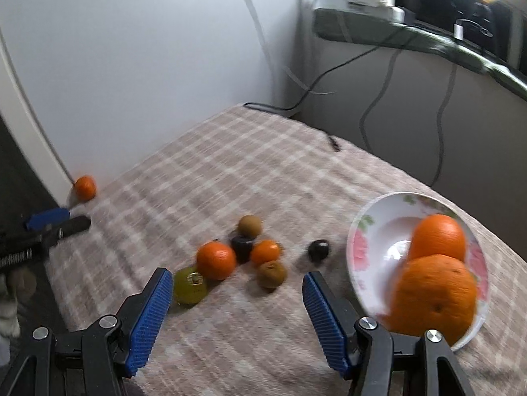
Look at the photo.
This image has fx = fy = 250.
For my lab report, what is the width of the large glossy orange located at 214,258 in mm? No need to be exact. 36 mm
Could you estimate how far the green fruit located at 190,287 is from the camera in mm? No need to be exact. 207 mm
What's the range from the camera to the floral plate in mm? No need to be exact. 222 mm
